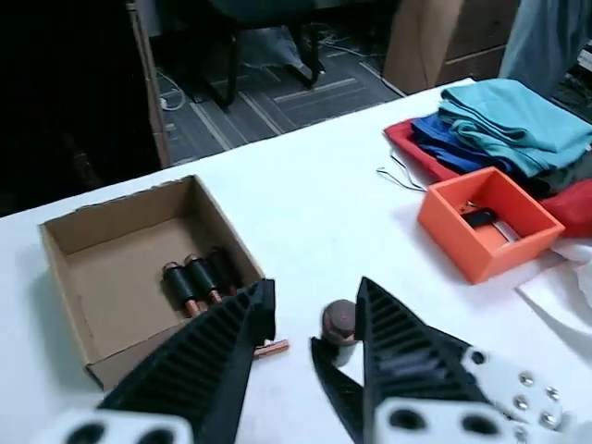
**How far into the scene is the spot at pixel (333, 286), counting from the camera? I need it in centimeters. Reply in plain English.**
From the lens, the spot at pixel (333, 286) is about 41.8 cm away.

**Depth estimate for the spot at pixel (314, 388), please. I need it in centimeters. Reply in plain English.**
In this image, the depth of the spot at pixel (314, 388) is roughly 35.1 cm.

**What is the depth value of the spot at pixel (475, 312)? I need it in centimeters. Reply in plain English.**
In this image, the depth of the spot at pixel (475, 312) is roughly 41.1 cm.

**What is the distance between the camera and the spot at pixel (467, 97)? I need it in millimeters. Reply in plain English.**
The spot at pixel (467, 97) has a depth from the camera of 555 mm.

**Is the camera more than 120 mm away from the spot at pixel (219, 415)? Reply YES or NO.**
NO

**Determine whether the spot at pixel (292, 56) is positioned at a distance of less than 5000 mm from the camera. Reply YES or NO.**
YES

